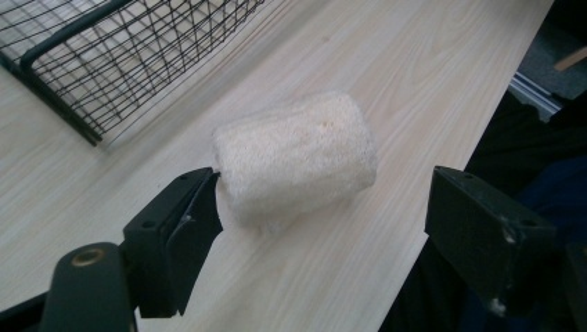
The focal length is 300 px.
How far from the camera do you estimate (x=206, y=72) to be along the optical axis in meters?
0.219

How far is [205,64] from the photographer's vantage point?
0.725 feet

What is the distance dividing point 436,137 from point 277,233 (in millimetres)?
148

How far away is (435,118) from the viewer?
0.244m

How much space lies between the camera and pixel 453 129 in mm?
243

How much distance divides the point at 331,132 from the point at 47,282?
0.562ft

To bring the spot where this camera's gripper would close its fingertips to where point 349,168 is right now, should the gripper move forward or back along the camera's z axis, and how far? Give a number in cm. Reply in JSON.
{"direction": "forward", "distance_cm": 4.0}

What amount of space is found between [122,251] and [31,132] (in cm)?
17.5

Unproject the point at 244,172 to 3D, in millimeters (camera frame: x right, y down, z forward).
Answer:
(-23, 3, 141)

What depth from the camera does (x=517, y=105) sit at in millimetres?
335

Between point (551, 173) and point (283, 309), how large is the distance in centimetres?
28.6

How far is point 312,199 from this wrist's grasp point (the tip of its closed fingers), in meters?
0.045

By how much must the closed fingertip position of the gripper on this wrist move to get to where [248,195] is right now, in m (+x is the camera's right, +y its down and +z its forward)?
(-0.031, 0.006, 0.029)

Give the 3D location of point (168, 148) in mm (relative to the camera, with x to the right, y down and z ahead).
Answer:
(-82, -11, 196)

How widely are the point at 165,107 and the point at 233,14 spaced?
9.8 centimetres

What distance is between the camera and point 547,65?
112.6 centimetres

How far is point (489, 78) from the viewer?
0.886 feet

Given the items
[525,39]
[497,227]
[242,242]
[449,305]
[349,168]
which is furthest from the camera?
[525,39]

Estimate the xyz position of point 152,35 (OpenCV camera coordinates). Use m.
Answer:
(-0.103, -0.096, 0.218)

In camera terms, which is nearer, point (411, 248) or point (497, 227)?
point (497, 227)

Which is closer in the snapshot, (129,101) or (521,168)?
(129,101)

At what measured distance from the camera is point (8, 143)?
0.586 ft

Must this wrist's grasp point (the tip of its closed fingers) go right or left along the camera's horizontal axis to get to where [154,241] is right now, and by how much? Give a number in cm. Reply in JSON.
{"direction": "left", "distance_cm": 4.0}

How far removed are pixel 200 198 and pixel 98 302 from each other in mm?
36

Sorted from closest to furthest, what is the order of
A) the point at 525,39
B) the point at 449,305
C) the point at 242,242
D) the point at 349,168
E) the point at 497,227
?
1. the point at 497,227
2. the point at 349,168
3. the point at 242,242
4. the point at 449,305
5. the point at 525,39

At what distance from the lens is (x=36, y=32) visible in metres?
0.203

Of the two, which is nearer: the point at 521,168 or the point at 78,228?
the point at 78,228
